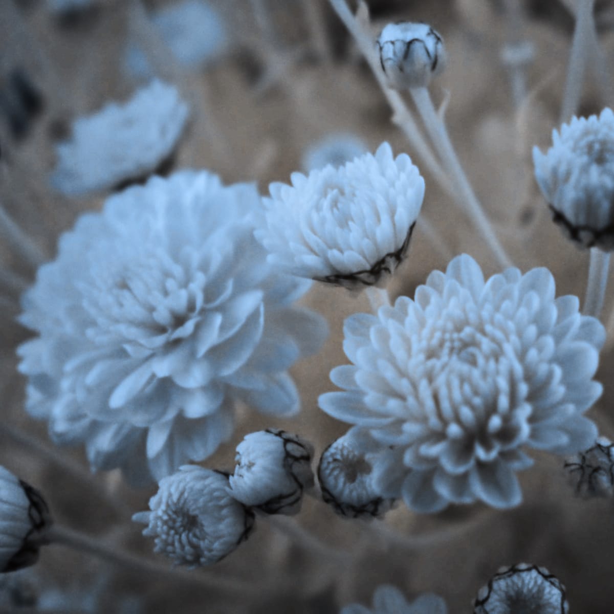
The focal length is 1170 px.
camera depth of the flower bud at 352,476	17 cm
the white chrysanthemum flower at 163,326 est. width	5 cm
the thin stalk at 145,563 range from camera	21 cm
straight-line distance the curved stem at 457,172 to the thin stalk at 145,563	9 cm
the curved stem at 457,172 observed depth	20 cm
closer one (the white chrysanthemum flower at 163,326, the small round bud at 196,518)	the small round bud
